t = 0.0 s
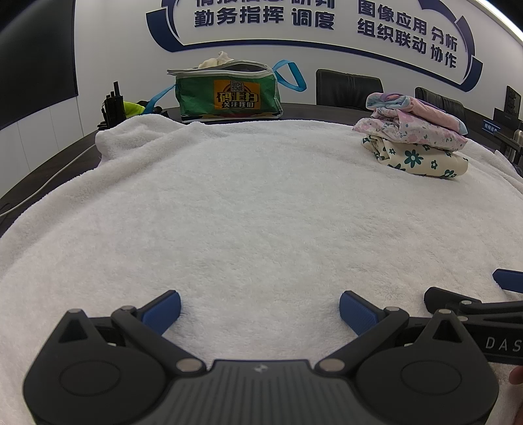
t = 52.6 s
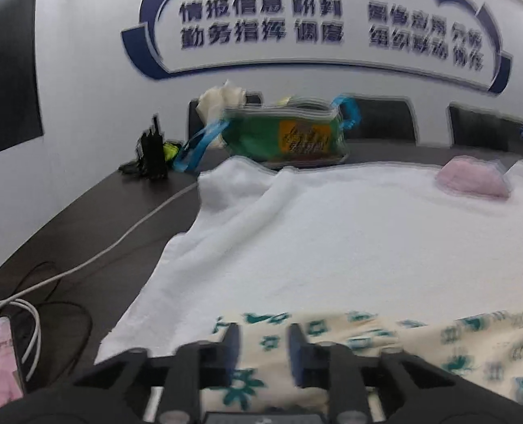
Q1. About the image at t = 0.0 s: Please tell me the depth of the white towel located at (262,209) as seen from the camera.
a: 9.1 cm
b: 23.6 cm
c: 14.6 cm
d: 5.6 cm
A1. b

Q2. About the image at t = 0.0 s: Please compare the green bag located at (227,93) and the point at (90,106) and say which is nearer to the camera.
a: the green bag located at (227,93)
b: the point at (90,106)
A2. a

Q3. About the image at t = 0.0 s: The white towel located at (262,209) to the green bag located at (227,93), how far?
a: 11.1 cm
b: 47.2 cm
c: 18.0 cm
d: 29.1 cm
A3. b

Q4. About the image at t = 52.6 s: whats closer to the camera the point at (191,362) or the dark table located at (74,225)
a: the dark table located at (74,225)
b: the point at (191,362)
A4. b

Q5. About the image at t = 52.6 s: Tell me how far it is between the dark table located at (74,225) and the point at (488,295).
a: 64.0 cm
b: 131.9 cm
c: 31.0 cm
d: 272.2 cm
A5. a

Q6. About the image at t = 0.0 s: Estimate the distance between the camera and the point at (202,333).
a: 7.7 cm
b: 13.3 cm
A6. b

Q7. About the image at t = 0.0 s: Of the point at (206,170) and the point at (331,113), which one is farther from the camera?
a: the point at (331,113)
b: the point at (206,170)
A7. a

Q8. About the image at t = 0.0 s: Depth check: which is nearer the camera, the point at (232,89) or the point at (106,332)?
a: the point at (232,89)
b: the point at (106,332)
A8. b

